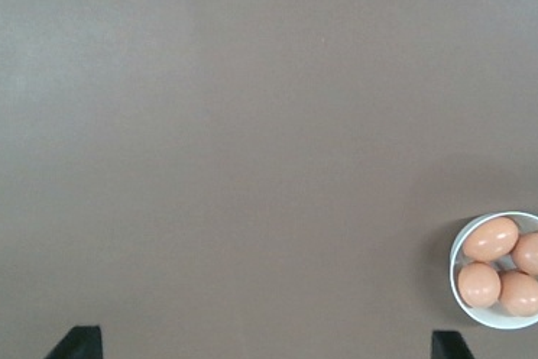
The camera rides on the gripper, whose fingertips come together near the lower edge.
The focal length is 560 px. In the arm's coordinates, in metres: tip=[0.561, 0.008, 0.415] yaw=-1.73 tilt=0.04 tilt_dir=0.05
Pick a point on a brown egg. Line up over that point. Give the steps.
Brown egg: pixel (493, 238)
Spot straight below the gripper: (298, 165)
Gap right in the picture ≈ 0.189 m
Gap up in the picture ≈ -0.068 m
Picture right, in the arm's axes = (cos(yaw), sin(yaw)) = (cos(-1.73), sin(-1.73)) = (-0.159, -0.987)
Picture up, in the arm's axes = (-sin(yaw), cos(yaw)) = (0.987, -0.159)
Move = gap right × picture right + gap up × picture up = 0.189 × (-0.159, -0.987) + (-0.068) × (0.987, -0.159) = (-0.097, -0.176) m
New position = tip + move = (0.561, 0.008) + (-0.097, -0.176) = (0.464, -0.168) m
Length of the move = √((-0.097)² + (-0.176)²) = 0.201 m
Lined up to begin with (within 0.02 m)? 0.201 ≥ 0.02, so no
